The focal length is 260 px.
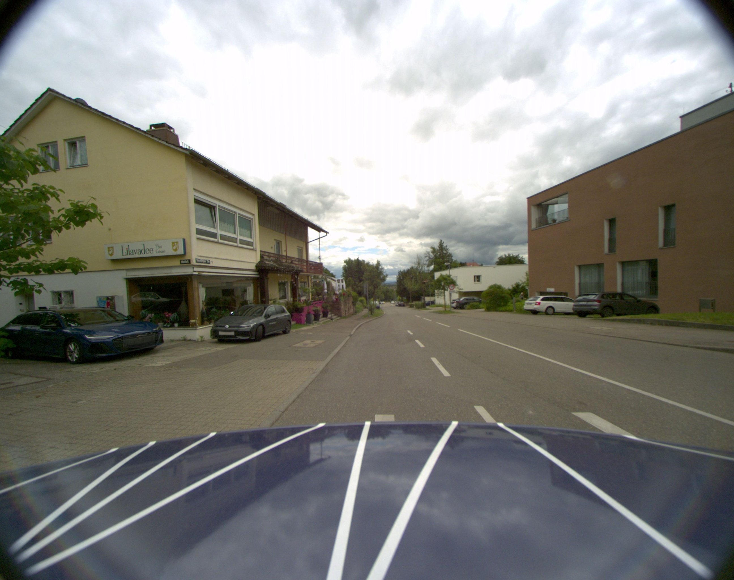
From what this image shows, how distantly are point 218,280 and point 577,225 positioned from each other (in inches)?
1032

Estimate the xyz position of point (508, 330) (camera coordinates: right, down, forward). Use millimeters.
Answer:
(6264, 1674, 11540)

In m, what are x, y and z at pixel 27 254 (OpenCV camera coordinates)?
(-11.00, -1.23, 8.30)

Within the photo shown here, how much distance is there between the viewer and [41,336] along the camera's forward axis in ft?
22.9

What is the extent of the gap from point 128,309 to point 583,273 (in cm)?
2989

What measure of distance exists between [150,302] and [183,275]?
5.24 meters

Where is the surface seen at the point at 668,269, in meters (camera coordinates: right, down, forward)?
(18.32, -1.44, 15.75)

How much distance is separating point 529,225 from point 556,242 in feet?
12.1

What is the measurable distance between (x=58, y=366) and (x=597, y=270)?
29.8 metres

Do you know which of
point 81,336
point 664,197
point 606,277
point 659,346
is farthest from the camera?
point 606,277

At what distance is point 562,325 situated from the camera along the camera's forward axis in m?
12.7

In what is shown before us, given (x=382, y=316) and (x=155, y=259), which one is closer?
(x=155, y=259)

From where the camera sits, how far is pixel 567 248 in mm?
22157

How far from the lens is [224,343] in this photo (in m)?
10.3

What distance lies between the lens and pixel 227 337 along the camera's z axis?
9239mm

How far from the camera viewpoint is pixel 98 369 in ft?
21.8

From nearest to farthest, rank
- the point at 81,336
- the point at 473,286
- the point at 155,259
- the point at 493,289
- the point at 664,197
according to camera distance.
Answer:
the point at 81,336 → the point at 155,259 → the point at 664,197 → the point at 493,289 → the point at 473,286

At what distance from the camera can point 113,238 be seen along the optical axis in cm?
1020

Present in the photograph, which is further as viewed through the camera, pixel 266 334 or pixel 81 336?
pixel 266 334

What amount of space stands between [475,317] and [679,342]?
1203cm

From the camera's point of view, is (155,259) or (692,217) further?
(692,217)

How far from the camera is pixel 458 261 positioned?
7880cm

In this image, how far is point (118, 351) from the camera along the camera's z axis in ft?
22.5
